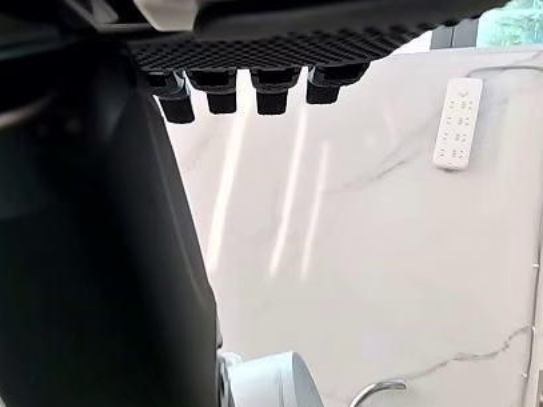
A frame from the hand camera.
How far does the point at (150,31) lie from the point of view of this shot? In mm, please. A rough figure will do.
about 58 mm
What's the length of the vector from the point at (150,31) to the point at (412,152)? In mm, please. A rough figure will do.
about 978 mm
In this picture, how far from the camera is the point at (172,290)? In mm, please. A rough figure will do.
about 66 mm
